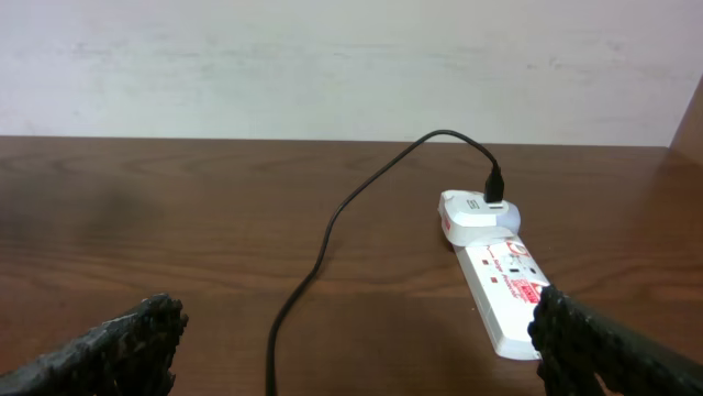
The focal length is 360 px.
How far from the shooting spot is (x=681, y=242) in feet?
1.24

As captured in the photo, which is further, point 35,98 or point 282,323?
point 35,98

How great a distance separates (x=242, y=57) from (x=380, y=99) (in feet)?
0.74

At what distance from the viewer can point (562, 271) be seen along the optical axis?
341mm

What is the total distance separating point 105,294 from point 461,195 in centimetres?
34.6

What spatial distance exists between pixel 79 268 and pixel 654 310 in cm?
52.5

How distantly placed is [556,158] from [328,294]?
439mm

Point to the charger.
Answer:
[326,238]

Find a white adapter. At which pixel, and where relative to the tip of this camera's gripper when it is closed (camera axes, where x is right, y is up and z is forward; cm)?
(473, 211), offset (11.7, 2.1, 23.5)

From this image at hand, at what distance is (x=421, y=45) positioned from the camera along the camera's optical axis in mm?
542

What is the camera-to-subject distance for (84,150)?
578mm

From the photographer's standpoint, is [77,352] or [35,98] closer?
[77,352]

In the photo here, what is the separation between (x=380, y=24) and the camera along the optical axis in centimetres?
52.7

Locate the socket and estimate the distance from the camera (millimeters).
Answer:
(500, 288), 284 millimeters

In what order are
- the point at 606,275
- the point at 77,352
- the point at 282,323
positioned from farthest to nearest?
1. the point at 606,275
2. the point at 282,323
3. the point at 77,352

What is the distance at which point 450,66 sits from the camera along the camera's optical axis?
55.8cm

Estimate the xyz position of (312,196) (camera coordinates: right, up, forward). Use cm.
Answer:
(-4.6, 0.0, 45.7)

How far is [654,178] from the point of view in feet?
1.63

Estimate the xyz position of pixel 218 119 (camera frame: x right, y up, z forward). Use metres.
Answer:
(-0.219, 0.129, 0.599)

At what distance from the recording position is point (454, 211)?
33.5 cm
